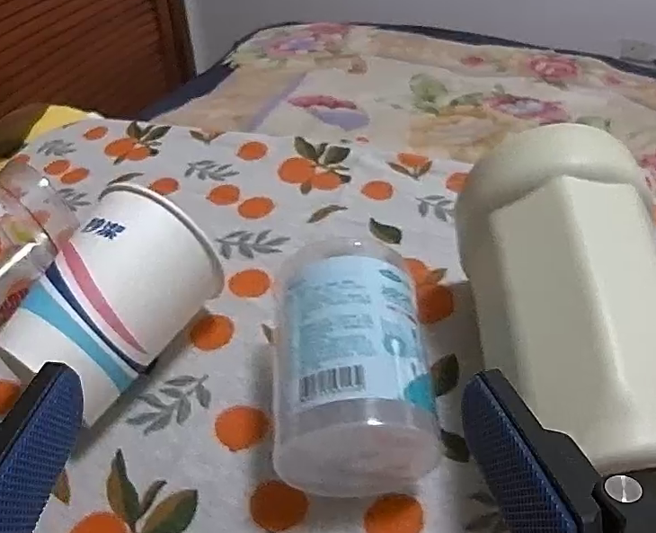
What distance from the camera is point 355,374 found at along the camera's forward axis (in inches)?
6.42

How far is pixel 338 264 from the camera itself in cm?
19.7

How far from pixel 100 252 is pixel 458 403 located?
6.03 inches

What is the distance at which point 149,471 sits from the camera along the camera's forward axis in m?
0.193

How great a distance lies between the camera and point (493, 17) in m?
1.855

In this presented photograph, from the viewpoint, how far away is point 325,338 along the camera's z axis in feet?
0.576

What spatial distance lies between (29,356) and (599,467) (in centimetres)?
18.4

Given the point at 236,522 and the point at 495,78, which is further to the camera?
the point at 495,78

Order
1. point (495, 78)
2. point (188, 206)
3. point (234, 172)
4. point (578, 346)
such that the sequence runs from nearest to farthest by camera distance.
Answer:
point (578, 346)
point (188, 206)
point (234, 172)
point (495, 78)

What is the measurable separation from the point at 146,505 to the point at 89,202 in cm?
21.1

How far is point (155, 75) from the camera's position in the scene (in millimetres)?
1161

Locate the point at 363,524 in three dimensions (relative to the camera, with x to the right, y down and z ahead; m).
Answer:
(0.014, 0.090, 0.179)

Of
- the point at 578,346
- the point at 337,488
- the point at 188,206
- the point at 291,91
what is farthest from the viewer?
the point at 291,91

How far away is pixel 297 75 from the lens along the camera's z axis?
1.052 meters

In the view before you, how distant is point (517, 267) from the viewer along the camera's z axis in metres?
0.181

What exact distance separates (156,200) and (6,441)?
0.472 ft

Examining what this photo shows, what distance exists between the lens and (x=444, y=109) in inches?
38.67

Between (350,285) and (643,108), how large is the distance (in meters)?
1.081

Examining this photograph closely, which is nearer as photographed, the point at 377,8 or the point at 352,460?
the point at 352,460

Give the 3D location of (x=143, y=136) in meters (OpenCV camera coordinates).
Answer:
(-0.137, -0.096, 0.387)

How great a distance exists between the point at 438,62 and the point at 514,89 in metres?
0.192

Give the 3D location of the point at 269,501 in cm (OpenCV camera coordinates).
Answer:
(-1.9, 8.5, 18.6)

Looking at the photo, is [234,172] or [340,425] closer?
[340,425]
